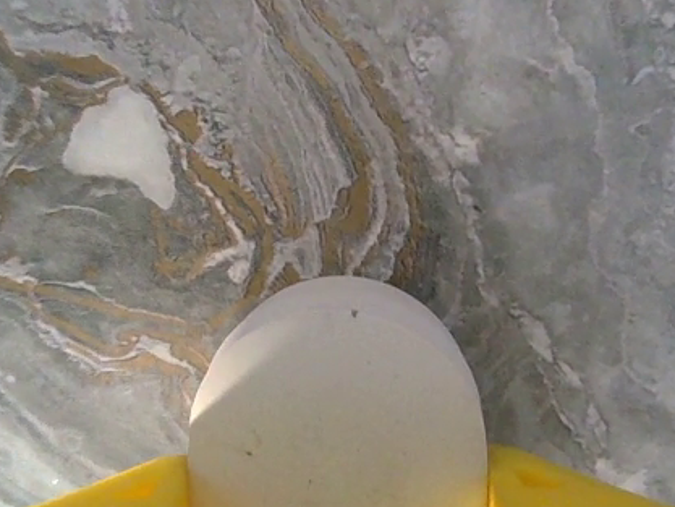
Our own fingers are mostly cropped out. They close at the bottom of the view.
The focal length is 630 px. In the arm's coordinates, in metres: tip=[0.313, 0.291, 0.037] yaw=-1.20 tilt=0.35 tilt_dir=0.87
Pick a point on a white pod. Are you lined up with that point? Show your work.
White pod: pixel (337, 444)
Where the gripper would land: (334, 486)
Offset right in the image ≈ 0.002 m
Offset up in the image ≈ 0.012 m
Image right, in the arm's axes = (cos(yaw), sin(yaw)) = (cos(-1.20), sin(-1.20)) = (0.362, -0.932)
Image up, in the arm's axes = (-sin(yaw), cos(yaw)) = (0.932, 0.362)
Move = offset right × image right + offset up × image up = 0.002 × (0.362, -0.932) + 0.012 × (0.932, 0.362) = (0.012, 0.002) m
Goal = tip + move = (0.313, 0.291) + (0.012, 0.002) = (0.325, 0.293) m
Length of the move = √(0.012² + 0.002²) = 0.012 m
Lined up (within 0.02 m)? 0.012 < 0.02, so yes
